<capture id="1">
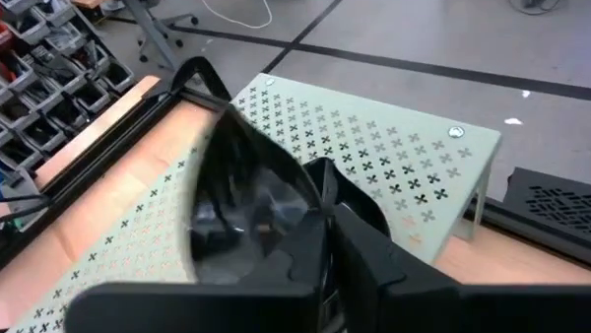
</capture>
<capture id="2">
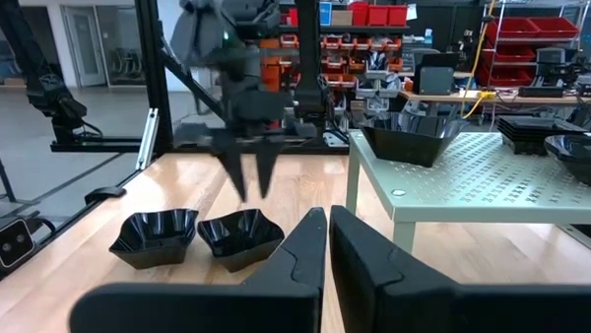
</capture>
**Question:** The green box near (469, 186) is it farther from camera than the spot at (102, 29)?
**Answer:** No.

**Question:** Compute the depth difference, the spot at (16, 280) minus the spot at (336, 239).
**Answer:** 0.8 feet.

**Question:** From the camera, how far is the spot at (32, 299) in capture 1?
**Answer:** 1.4 feet.

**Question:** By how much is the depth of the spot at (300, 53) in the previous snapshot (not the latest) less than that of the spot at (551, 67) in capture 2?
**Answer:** 2.1 feet.

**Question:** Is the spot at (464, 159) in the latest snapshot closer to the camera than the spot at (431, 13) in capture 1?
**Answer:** Yes.

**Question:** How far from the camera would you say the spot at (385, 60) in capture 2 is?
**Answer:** 7.6 feet.

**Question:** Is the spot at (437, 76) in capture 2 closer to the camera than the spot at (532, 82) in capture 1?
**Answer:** No.

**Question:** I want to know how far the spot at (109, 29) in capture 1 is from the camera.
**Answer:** 11.2 feet.

